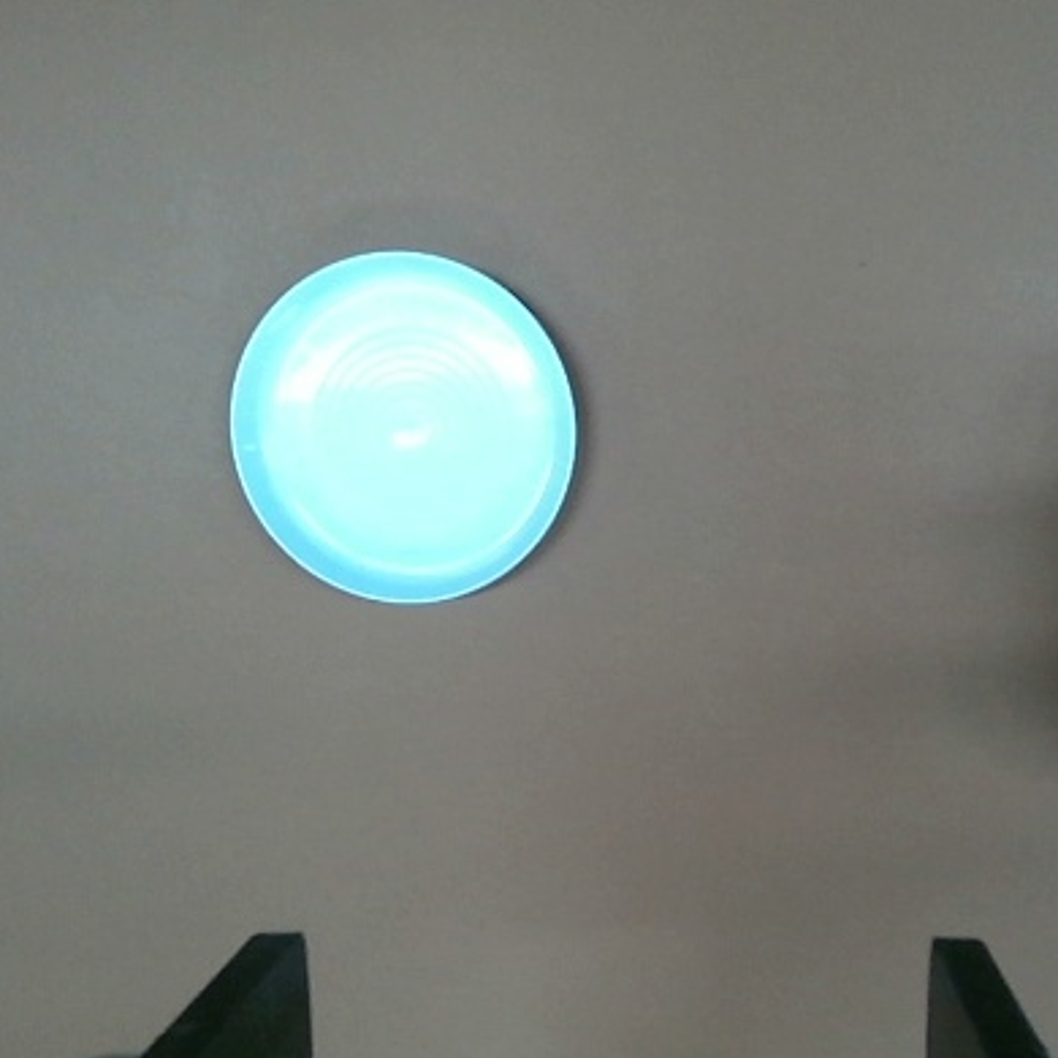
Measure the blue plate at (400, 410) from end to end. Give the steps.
Physical size ≈ 18.5 cm
Opposite edges: (404, 253), (404, 600)
Size in pixels = 600 - 253 = 347 px
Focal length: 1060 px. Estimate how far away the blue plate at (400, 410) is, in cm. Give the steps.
Depth = focal length · physical size / size in pixels = 1060 · 18.5 / 347 = 56.5 cm
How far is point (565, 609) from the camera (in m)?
0.59
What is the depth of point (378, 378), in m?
0.57
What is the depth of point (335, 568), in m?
0.58
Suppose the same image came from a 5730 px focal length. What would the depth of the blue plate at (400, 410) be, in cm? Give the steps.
Depth = focal length · physical size / size in pixels = 5730 · 18.5 / 347 = 305.5 cm
